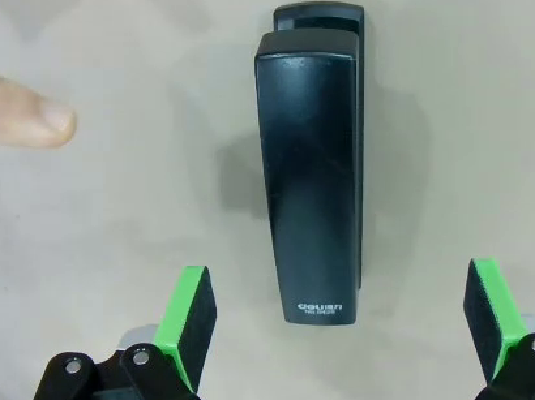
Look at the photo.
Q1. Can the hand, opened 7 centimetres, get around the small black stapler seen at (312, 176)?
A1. Yes.

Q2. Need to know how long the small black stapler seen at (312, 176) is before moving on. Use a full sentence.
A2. Measured along its longest side, the small black stapler seen at (312, 176) is about 11.9 centimetres.

